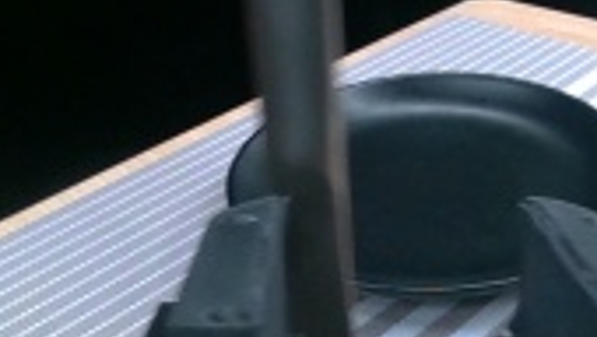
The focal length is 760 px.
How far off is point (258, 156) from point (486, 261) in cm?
14.5

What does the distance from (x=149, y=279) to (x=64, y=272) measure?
49mm

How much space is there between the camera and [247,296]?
7.6 centimetres

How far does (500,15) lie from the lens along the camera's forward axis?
630 mm

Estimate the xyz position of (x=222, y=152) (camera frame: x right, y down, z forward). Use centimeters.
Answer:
(-4.7, -0.9, 49.0)

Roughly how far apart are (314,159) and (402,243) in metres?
0.264

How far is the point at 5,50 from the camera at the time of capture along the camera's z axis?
1.072 m

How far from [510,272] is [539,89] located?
147mm

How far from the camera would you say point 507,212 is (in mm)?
384

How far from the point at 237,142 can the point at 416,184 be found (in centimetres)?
13.6

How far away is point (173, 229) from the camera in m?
0.421

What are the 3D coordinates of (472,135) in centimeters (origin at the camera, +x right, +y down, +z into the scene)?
(10.4, -1.9, 45.0)

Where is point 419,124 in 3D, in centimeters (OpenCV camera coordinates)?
(7.5, -2.7, 46.7)

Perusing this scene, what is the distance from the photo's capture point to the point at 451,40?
23.62 inches

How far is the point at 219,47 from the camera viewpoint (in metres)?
1.313

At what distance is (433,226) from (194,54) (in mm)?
952

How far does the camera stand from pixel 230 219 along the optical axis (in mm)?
95

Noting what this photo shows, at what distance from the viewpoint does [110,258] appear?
1.336 ft
